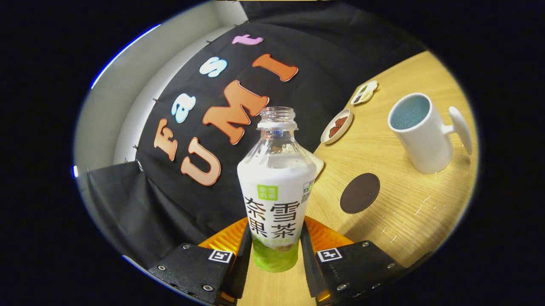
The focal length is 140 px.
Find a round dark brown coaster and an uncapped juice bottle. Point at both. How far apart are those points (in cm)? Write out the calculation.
Round dark brown coaster: at (359, 193), depth ≈ 25.0 cm
Uncapped juice bottle: at (277, 182), depth ≈ 8.4 cm
Gap across the image ≈ 18.9 cm
Depth gap = 25.0 − 8.4 = 16.6 cm
Total distance = √(gap across the image² + depth gap²) = √(18.9² + 16.6²) = 25.2 cm
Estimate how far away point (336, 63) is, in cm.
62.8
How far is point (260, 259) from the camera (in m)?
0.118
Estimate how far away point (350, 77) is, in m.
0.637
